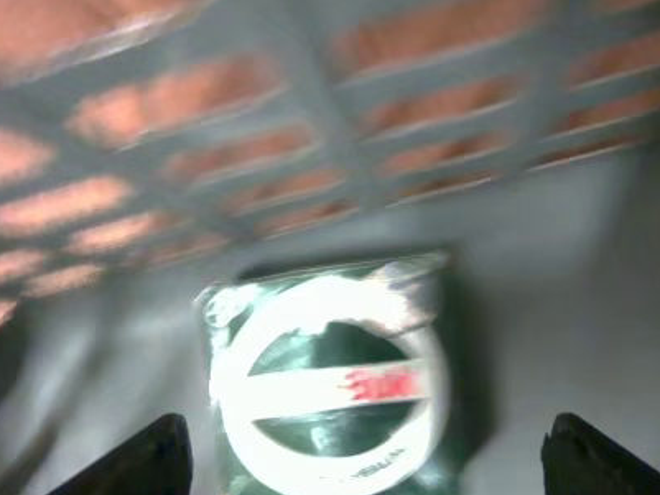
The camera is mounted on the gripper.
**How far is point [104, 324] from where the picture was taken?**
20.0 cm

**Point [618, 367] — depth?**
16.5 cm

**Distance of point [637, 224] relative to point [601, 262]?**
1.7 cm

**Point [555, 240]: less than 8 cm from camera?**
no

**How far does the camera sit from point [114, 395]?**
19.5 cm

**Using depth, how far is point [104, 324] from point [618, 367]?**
17.8 cm

